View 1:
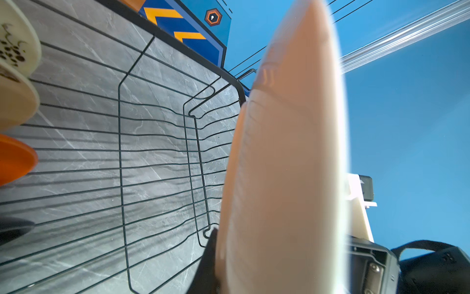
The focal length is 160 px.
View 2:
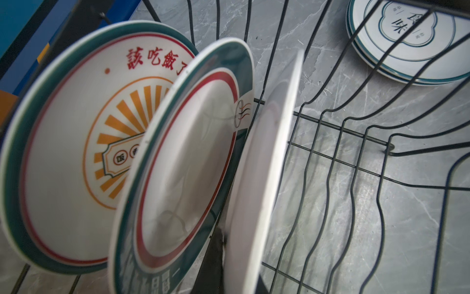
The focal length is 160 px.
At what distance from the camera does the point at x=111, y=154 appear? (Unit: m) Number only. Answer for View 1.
0.267
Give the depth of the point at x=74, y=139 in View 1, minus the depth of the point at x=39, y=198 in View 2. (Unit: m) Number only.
0.157
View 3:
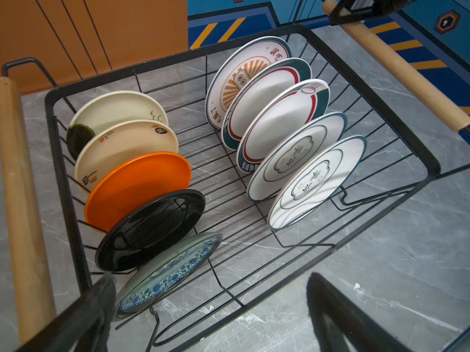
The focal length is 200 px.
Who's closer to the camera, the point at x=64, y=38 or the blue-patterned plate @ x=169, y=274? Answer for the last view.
blue-patterned plate @ x=169, y=274
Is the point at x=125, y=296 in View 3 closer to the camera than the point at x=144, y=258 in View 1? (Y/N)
Y
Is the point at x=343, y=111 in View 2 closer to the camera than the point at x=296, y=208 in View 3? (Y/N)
Y
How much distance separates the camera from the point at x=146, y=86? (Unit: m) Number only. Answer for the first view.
0.347
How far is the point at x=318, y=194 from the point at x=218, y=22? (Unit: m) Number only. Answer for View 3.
0.460
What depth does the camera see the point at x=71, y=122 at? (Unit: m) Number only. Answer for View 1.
0.237
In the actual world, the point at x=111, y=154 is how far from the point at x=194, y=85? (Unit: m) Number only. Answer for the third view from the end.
0.290
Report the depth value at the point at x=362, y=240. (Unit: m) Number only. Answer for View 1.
0.166
